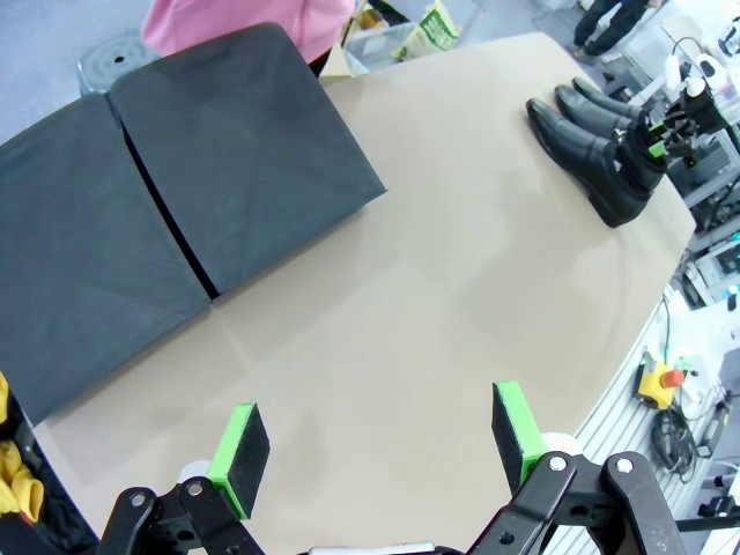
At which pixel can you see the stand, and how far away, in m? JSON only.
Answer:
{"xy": [174, 197], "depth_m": 0.352}

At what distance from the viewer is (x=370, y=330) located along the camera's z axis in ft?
1.518

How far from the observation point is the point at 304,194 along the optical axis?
0.412 meters

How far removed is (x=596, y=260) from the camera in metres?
0.617

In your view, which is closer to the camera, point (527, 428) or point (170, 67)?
point (527, 428)

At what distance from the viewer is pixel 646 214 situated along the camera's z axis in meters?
0.715

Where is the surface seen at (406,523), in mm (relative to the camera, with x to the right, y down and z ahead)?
(35, 256, 403)

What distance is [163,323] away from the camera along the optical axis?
0.337m

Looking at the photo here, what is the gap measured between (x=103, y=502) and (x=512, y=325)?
52.0 centimetres

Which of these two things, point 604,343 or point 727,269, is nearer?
point 604,343

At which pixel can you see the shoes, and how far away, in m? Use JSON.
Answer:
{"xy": [596, 139], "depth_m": 0.606}

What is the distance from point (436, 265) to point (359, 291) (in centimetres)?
10.9

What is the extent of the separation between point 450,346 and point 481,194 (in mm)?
230

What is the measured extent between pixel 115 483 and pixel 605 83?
350.4 cm

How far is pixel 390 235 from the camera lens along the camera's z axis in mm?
509

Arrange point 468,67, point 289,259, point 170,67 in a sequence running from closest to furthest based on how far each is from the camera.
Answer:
point 170,67 → point 289,259 → point 468,67

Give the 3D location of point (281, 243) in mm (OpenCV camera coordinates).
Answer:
(-89, -40, 396)

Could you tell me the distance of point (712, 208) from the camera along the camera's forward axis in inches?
80.29

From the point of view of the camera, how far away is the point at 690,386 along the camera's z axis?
76.1 cm
